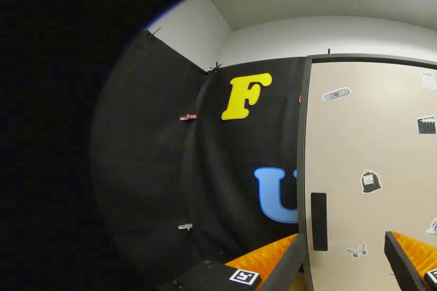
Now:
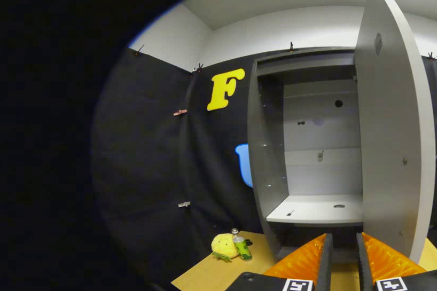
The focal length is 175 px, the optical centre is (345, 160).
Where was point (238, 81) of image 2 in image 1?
[263, 88]
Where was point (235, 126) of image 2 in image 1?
[255, 142]
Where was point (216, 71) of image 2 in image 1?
[236, 74]
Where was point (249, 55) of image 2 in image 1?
[277, 59]
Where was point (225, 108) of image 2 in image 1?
[243, 119]
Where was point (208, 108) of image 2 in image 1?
[223, 116]
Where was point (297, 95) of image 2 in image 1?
hidden
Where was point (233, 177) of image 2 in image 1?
[245, 202]
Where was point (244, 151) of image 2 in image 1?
[267, 175]
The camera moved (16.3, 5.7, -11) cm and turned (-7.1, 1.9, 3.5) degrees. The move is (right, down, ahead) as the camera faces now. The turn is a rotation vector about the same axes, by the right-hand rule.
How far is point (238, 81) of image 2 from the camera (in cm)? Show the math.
Same point in image 1: (263, 88)
Lens distortion: too large to triangulate
Depth by eye ≈ 76.3 cm
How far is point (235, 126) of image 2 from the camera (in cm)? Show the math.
Same point in image 1: (255, 142)
Lens distortion: too large to triangulate
Depth by eye ≈ 79.2 cm
